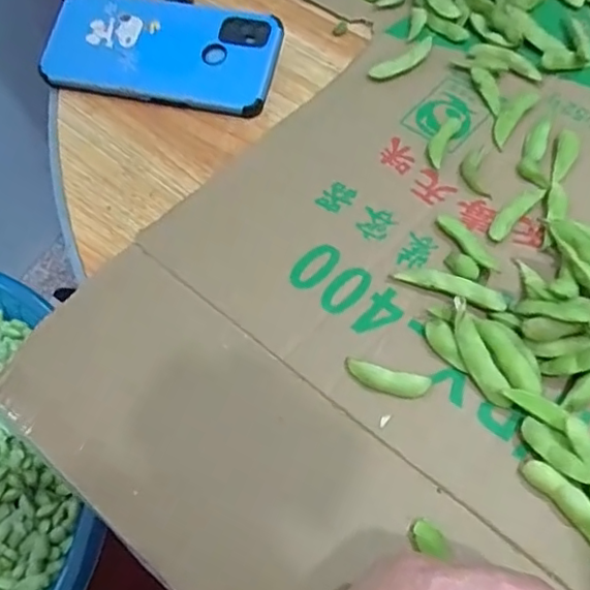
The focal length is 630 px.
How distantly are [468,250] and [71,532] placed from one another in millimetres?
322

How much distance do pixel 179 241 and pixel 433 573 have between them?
238mm

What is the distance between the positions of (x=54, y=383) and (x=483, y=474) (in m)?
0.23

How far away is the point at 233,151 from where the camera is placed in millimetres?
416

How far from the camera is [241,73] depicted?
439 mm

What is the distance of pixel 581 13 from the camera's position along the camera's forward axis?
46.0 centimetres

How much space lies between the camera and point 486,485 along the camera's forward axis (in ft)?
0.97

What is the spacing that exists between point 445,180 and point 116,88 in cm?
23.8

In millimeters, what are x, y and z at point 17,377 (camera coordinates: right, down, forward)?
(-149, 45, 339)

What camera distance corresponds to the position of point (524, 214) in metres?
0.37

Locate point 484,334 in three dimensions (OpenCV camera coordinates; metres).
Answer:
(0.097, 0.020, 0.320)

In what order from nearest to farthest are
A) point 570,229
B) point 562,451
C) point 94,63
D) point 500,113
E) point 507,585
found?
point 507,585, point 562,451, point 570,229, point 500,113, point 94,63

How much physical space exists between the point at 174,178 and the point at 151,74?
0.293 ft

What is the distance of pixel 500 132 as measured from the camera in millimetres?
403

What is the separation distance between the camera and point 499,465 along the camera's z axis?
0.30 meters

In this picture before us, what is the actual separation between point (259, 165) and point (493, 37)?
0.19 meters

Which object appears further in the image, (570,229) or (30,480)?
(30,480)

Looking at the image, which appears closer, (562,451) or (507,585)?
(507,585)

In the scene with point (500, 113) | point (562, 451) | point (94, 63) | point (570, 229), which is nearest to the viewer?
point (562, 451)

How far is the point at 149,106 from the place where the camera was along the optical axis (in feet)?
1.48

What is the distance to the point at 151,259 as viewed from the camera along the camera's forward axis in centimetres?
37.0

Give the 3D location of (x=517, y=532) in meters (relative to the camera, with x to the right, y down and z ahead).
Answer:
(0.102, 0.109, 0.283)
